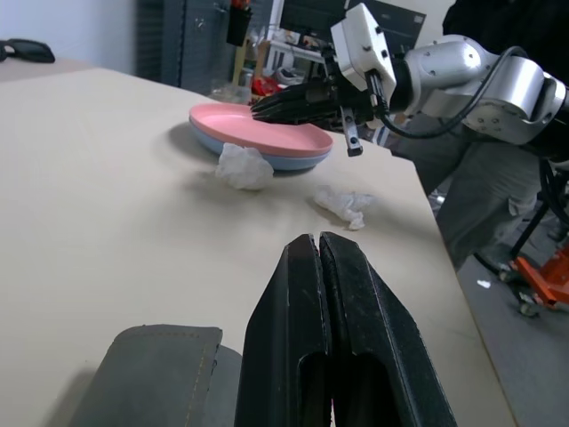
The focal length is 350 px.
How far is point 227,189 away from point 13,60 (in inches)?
21.86

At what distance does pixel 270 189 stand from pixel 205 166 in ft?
0.26

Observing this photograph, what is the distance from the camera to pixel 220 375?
0.15 meters

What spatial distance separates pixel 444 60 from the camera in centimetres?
30.1

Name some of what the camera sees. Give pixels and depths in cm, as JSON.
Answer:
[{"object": "light blue plate", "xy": [297, 164], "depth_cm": 42.2}]

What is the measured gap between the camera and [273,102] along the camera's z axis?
321mm

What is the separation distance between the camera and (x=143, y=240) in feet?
0.86

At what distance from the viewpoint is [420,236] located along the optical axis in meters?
0.38

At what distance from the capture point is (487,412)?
0.21 metres

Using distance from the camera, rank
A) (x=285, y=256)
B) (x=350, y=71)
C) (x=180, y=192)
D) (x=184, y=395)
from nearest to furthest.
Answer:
(x=285, y=256) → (x=184, y=395) → (x=350, y=71) → (x=180, y=192)

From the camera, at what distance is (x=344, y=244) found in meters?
0.08

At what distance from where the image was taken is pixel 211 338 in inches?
6.09

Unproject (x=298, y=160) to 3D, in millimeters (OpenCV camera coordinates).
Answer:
(15, -64, 417)

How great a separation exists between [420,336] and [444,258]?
315mm

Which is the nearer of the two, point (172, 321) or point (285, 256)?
point (285, 256)

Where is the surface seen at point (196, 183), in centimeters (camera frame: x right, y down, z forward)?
(-9.0, -3.2, 35.9)

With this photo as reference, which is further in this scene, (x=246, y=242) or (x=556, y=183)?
(x=556, y=183)
